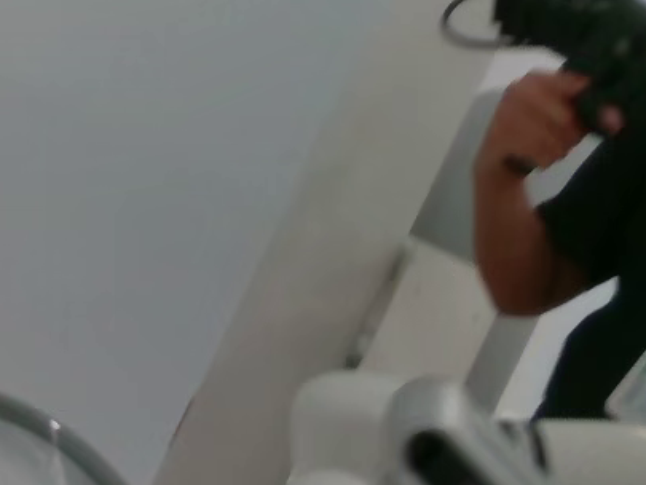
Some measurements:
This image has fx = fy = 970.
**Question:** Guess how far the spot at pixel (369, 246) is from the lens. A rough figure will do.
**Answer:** approx. 171 centimeters

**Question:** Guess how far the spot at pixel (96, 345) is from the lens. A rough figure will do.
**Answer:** approx. 71 centimeters

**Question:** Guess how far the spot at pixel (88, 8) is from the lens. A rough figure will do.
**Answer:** approx. 69 centimeters

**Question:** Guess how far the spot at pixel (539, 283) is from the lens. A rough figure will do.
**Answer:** approx. 94 centimeters

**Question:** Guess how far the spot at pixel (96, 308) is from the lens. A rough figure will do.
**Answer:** approx. 70 centimeters

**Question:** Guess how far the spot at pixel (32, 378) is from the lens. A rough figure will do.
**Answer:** approx. 70 centimeters

